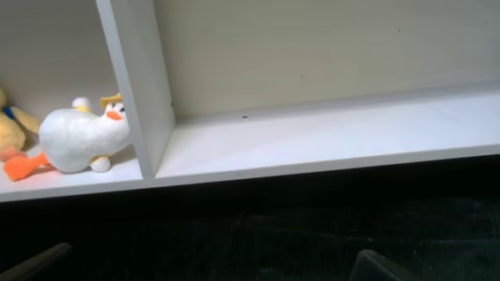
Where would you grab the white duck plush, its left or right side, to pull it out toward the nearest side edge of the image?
Left
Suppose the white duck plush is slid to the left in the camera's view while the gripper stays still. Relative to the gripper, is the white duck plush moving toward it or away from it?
Away from it
